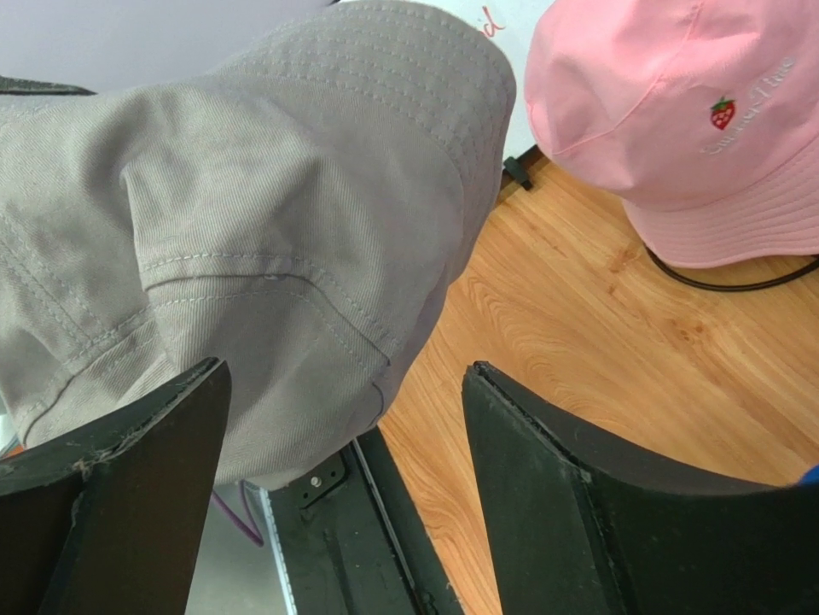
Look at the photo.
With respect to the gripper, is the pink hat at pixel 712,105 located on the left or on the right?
right
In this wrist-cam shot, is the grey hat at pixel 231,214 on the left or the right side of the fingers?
left
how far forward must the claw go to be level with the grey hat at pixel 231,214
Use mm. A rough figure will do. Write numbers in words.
forty-one millimetres
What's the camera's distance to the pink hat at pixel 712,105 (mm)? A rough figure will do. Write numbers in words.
two hundred eighty-nine millimetres
